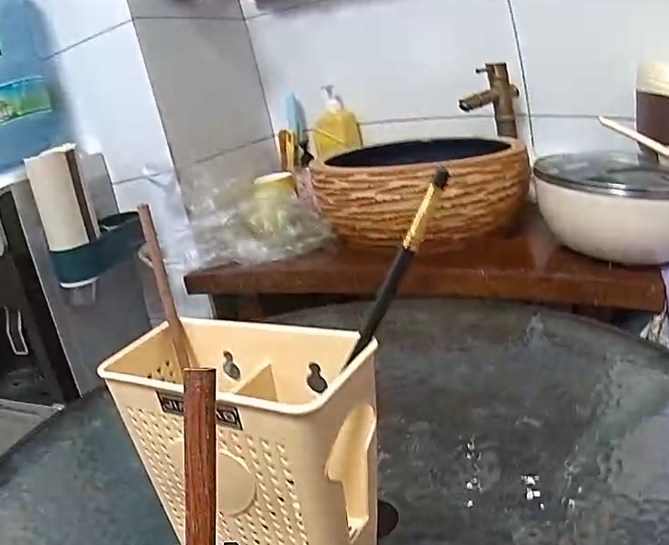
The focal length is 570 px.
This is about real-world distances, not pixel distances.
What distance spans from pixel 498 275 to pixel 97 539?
616 mm

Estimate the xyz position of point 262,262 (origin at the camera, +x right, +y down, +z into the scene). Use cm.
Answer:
(-12.4, -1.8, 97.7)

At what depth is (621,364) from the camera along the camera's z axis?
522 millimetres

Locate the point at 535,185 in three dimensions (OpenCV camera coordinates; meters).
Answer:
(0.312, -0.146, 0.831)

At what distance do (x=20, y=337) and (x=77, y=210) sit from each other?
0.282 m

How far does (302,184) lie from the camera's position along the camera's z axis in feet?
3.861

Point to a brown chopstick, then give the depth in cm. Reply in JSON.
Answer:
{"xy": [199, 496], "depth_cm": 10.6}

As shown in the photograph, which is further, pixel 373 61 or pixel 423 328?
pixel 373 61

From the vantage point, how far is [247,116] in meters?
1.227

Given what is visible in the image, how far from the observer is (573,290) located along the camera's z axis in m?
0.742

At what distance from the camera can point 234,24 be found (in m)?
1.198

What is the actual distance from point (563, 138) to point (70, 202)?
3.133 ft

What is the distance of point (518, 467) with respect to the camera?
15.70 inches

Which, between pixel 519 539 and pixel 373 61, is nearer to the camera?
pixel 519 539

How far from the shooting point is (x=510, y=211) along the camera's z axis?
2.910ft

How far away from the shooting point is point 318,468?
0.779 ft

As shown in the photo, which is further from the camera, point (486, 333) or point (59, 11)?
point (59, 11)

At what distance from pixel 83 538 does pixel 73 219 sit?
0.604 m
